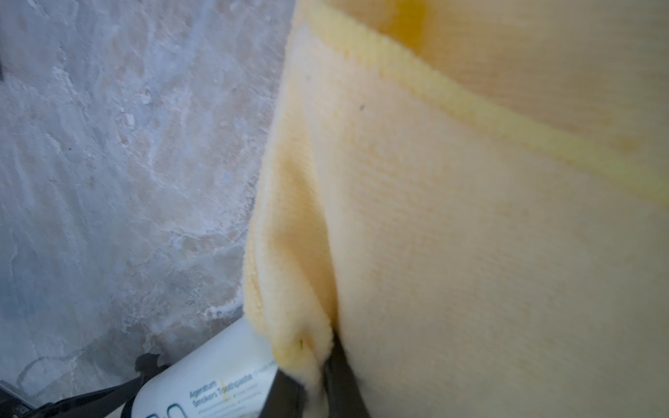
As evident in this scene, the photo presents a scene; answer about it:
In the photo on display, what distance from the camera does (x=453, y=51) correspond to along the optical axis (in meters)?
0.07

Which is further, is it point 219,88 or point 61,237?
point 61,237

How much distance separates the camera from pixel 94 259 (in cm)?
16.1

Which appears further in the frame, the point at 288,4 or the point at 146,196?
the point at 146,196

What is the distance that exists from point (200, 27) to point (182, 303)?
0.14 m

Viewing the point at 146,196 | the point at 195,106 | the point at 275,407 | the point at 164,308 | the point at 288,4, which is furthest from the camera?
the point at 164,308

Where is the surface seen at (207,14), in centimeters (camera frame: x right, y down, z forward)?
(-5.0, -7.1, 9.2)

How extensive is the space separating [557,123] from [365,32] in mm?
57

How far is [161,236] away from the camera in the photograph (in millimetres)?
133

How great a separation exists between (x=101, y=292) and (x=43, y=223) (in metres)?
0.07

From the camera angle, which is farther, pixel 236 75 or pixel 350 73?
pixel 236 75

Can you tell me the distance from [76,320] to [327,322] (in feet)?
0.81

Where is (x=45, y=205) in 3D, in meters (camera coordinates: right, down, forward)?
(-0.207, -0.002, 0.163)

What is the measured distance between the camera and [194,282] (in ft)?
0.44

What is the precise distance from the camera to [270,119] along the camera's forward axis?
0.10 meters

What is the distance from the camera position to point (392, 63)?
6.1 centimetres

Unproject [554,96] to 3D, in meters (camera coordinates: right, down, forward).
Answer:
(0.058, -0.028, 0.068)

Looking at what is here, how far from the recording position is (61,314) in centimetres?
19.8

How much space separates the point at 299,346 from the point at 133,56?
0.453 ft

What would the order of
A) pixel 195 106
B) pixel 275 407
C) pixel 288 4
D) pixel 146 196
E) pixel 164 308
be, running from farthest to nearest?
1. pixel 164 308
2. pixel 146 196
3. pixel 195 106
4. pixel 288 4
5. pixel 275 407

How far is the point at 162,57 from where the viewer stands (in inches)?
4.06

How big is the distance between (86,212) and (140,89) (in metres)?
0.10

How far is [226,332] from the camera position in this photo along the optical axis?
123mm
